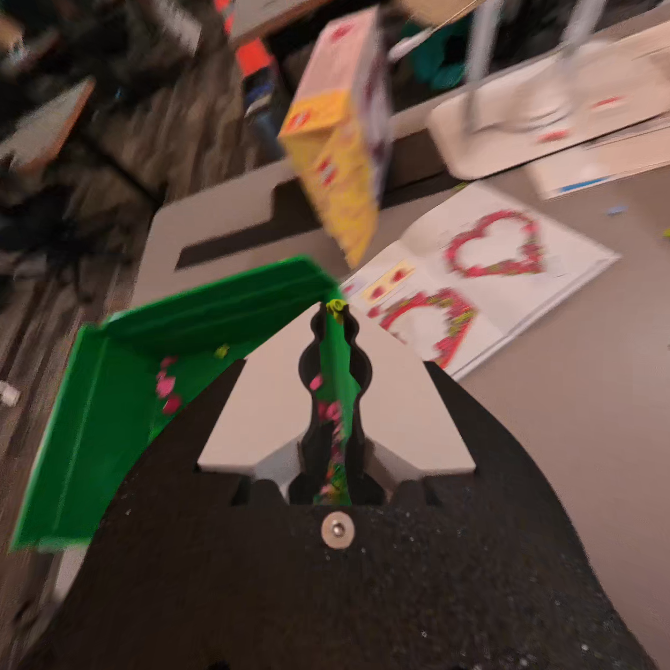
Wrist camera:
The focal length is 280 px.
Q1. Compute the depth of the green bin @ <109, 399> in camera coordinates. I need it in m.
A1. 0.322 metres

Q2. What is the true 3D distance from point <129, 65> to the instruction booklet @ <471, 282> (m)?
A2. 4.872 metres

Q3. Range to point <253, 28> (m)?
A3. 1.106 metres

Q4. Please give distance of point <7, 274> from the green bin @ <109, 399>. I need it in m.
A4. 3.429 metres

Q5. Determine whether the instruction booklet @ <471, 282> is positioned at a distance of less than 0.52 metres from the camera.
A5. yes

Q6. Give me the depth of point <129, 65>. I need it in m.
A6. 3.202 metres

Q7. How far from the camera would you say point <161, 82> is (m)?
A7. 3.208 metres

Q8. In this image, is point <547, 267> over 0.4 metres away from the camera?
A8. no

